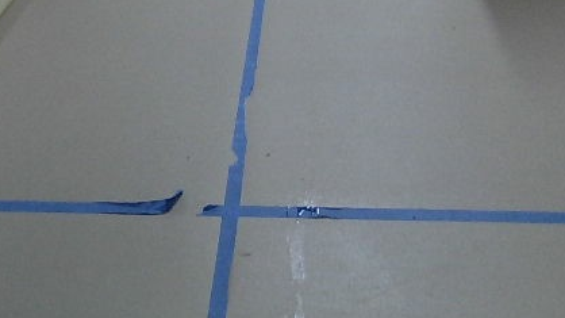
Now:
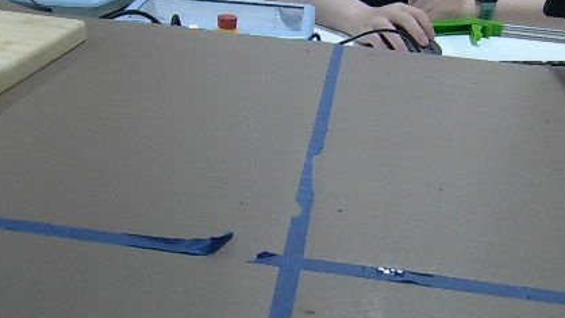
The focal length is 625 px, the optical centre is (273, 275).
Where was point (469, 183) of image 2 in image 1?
[379, 109]
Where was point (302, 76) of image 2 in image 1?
[232, 2]
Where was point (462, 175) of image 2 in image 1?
[374, 101]
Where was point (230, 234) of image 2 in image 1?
[180, 192]
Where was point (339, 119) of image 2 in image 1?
[268, 51]
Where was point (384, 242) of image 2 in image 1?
[305, 182]
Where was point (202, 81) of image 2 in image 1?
[140, 22]
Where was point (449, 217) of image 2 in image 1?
[359, 148]
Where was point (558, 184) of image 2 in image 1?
[456, 100]
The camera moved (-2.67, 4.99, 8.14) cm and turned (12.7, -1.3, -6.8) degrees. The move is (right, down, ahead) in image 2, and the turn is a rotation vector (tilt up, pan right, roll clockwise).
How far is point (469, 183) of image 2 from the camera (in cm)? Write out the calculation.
In image 1: (379, 109)
Lens distortion: small
With the camera's turn undone = (379, 109) rotated by (-12.7, 1.3, 6.8) degrees = (401, 265)
Parallax in y = 265 - 183 = 82 px
Pixels from centre = 265 - 275 = -10 px
Depth = (focal length · move down - pixels from centre · move ahead) / parallax = (625 · 4.99 - (-10) · 8.14) / 82 = (3118.75 - (-81.4)) / 82 = 3200.15 / 82 = 39.0 cm
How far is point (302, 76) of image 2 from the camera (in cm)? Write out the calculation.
In image 1: (232, 2)
Lens distortion: small
With the camera's turn undone = (232, 2) rotated by (-12.7, 1.3, 6.8) degrees = (271, 153)
Parallax in y = 153 - 76 = 77 px
Pixels from centre = 153 - 275 = -122 px
Depth = (focal length · move down - pixels from centre · move ahead) / parallax = (625 · 4.99 - (-122) · 8.14) / 77 = (3118.75 - (-993.08)) / 77 = 4111.83 / 77 = 53.4 cm
